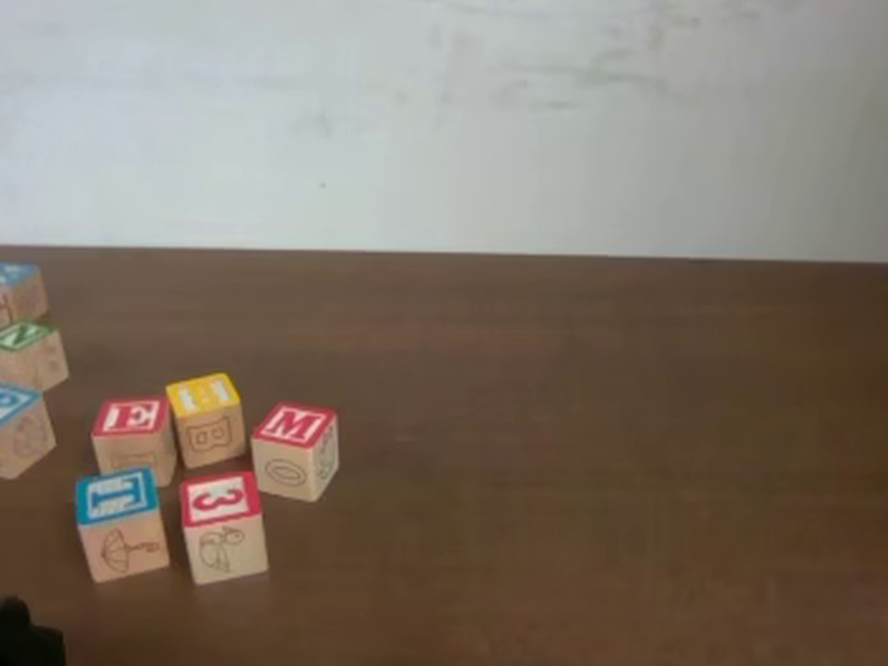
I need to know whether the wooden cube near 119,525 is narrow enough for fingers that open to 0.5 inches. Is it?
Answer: No
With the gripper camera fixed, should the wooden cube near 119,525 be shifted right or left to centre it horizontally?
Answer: Right
